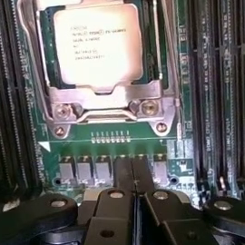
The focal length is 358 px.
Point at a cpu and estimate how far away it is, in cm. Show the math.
Position in the image: (97, 43)
Edge pixels: (94, 4), (103, 92)
Size in the image = sqrt((103 - 94)^2 + (92 - 4)^2) = 88 px
True size ≈ 4.5 cm
Distance = focal length * true size / size in the image = 358 * 4.5 / 88 = 18.3 cm
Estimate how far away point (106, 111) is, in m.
0.189
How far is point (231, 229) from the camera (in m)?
0.096
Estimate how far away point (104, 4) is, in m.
0.174
